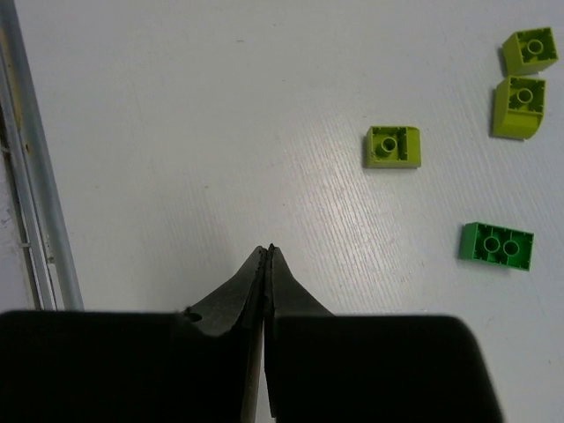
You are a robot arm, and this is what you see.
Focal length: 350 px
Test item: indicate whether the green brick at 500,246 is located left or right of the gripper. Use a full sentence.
The side of the gripper that the green brick at 500,246 is on is the right.
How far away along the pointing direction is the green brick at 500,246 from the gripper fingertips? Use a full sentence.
The approach depth from the fingertips to the green brick at 500,246 is about 3.2 inches.
